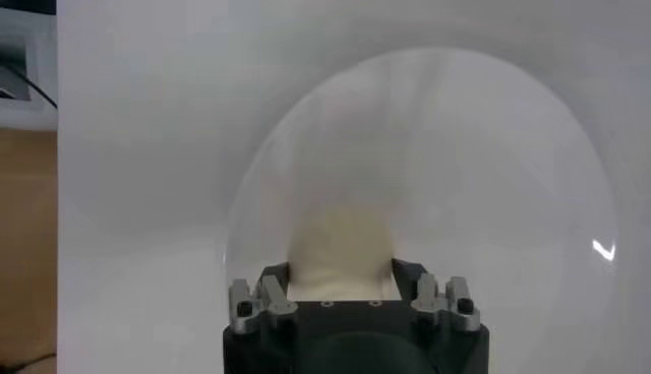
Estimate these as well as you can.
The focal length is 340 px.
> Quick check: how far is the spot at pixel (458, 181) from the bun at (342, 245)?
around 10.5 cm
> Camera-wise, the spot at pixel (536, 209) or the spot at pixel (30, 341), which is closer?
the spot at pixel (536, 209)
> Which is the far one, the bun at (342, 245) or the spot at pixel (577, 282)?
the spot at pixel (577, 282)
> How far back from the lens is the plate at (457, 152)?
around 26.0 cm
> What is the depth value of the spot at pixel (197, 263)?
around 23.6 cm
